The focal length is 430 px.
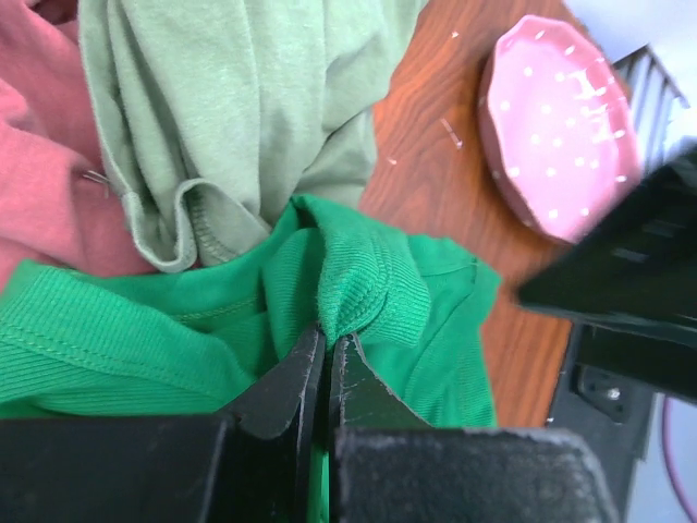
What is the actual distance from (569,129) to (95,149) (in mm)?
361

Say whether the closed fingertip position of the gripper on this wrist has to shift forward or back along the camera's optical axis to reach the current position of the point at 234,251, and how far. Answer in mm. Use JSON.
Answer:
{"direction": "forward", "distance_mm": 24}

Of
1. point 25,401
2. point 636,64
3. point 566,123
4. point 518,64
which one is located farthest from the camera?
point 636,64

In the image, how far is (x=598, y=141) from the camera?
15.20 inches

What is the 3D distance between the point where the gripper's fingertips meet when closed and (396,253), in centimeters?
4.0

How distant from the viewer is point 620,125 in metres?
0.39

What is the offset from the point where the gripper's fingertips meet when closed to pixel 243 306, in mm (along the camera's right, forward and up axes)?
(-38, 27, 7)

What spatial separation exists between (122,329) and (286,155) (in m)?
0.10

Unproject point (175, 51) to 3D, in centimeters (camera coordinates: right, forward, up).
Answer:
(-6.0, 14.1, 7.1)

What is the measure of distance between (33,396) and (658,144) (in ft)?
1.86

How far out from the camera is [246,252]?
17.3 cm

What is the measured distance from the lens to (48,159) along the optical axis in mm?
126

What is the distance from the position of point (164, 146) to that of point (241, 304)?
67 mm

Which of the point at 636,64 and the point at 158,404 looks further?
the point at 636,64

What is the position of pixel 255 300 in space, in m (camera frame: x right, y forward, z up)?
(-0.042, 0.178, -0.015)

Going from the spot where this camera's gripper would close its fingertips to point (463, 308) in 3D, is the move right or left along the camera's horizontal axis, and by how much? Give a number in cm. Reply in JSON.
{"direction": "right", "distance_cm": 6.7}

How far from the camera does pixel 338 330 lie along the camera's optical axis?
12.8 centimetres

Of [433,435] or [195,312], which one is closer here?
[433,435]

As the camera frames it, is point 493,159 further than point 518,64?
No

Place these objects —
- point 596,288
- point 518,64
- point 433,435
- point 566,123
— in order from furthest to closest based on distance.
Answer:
1. point 566,123
2. point 518,64
3. point 596,288
4. point 433,435

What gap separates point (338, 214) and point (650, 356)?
0.16 meters

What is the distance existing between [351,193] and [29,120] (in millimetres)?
148

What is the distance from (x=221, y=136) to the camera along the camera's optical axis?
0.15m

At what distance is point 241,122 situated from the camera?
159 mm

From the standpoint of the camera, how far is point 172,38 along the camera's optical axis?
0.14 meters

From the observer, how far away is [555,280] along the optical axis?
0.18 meters

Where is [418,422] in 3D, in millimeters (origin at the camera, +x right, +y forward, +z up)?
(11, 73, -27)
